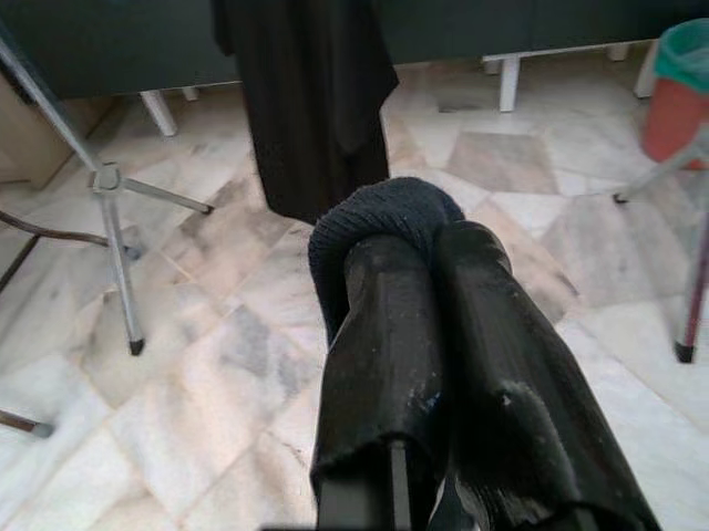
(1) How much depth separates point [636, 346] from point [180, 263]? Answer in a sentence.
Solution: The range offset of point [180, 263] beyond point [636, 346] is 31.8 cm.
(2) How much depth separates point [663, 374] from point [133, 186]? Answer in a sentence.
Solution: The range offset of point [133, 186] beyond point [663, 374] is 20.0 cm.
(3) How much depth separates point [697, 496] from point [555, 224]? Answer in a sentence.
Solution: The range offset of point [555, 224] beyond point [697, 496] is 35.6 cm.
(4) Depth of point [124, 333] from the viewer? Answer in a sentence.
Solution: The camera sees point [124, 333] at a depth of 98.2 cm.
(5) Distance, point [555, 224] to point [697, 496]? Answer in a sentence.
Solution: Point [555, 224] and point [697, 496] sit about 54.9 cm from each other.
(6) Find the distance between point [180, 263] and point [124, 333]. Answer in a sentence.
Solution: Measured in 3D, the distance from point [180, 263] to point [124, 333] is 21.0 cm.
